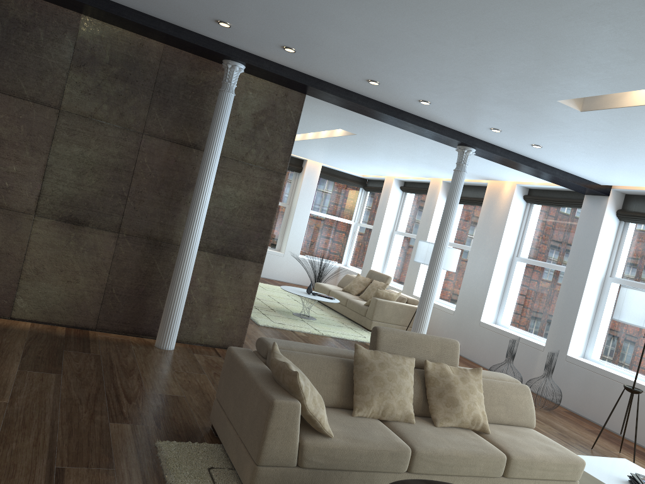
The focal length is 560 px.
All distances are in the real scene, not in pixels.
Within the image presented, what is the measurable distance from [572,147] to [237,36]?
141 inches

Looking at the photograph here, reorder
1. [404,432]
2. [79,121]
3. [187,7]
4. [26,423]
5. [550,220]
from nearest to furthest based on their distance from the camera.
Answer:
1. [26,423]
2. [404,432]
3. [187,7]
4. [79,121]
5. [550,220]

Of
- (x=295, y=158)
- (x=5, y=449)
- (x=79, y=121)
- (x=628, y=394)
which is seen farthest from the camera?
(x=295, y=158)

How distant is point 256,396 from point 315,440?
1.36 ft

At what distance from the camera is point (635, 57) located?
3336 millimetres

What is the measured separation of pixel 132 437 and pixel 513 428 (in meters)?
2.85

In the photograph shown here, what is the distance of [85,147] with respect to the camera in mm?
5279

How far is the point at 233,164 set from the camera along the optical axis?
231 inches

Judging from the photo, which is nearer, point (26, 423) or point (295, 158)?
point (26, 423)

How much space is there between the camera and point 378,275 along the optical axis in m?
11.0

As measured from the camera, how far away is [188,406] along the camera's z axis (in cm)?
420

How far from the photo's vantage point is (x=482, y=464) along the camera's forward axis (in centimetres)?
367

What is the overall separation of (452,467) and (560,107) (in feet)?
9.81

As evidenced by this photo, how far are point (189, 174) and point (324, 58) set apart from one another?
1828mm

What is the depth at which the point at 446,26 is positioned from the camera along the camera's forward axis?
11.7ft

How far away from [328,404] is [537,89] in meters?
2.86

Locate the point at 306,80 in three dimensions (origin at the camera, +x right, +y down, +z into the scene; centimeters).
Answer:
(-16, -162, 561)

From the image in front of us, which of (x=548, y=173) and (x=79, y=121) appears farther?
(x=548, y=173)

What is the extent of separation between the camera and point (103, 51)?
523 cm

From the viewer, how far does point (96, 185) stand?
5.36 metres

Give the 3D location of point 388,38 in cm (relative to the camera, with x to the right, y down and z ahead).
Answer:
(48, -147, 405)

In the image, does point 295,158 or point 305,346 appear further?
point 295,158

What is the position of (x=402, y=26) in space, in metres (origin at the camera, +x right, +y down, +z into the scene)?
(0.54, -1.45, 3.76)
